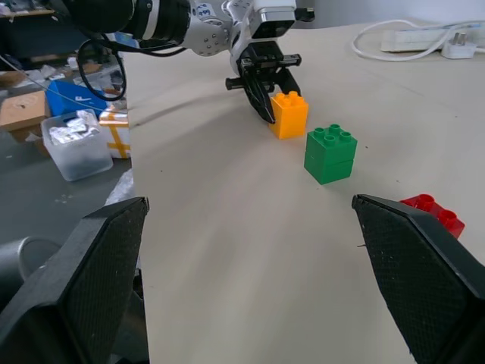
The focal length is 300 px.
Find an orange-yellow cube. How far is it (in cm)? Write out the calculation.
Location: (290, 108)
Edges: (287, 138), (291, 92)
Apparent size = √((291 - 287)² + (138 - 92)²) = 46 px
Physical size ≈ 5.1 cm
Depth = focal length × physical size / apparent size = 300 × 5.1 / 46 = 33.3 cm
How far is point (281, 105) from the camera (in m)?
0.326
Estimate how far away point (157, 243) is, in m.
0.235
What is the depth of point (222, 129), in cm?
38.0
